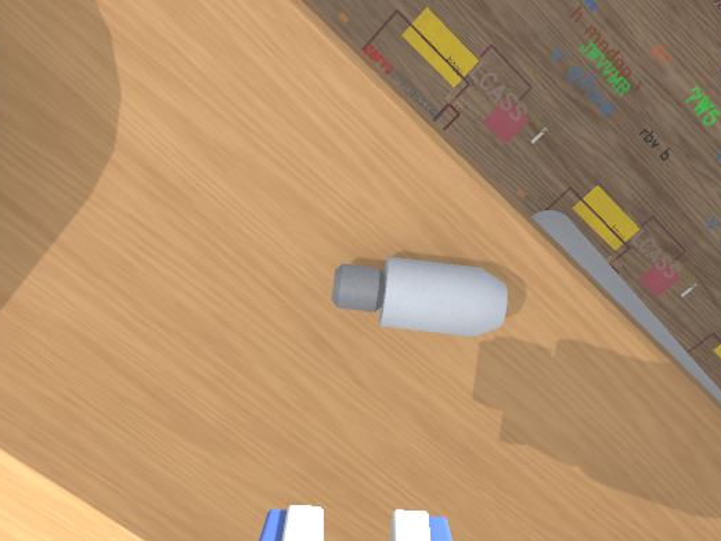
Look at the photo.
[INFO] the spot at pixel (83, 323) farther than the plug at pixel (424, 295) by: 1 inch
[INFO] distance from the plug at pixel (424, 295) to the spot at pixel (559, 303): 2 inches
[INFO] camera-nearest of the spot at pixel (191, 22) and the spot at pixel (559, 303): The spot at pixel (191, 22)
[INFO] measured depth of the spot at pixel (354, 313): 8 inches
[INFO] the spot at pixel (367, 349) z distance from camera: 8 inches
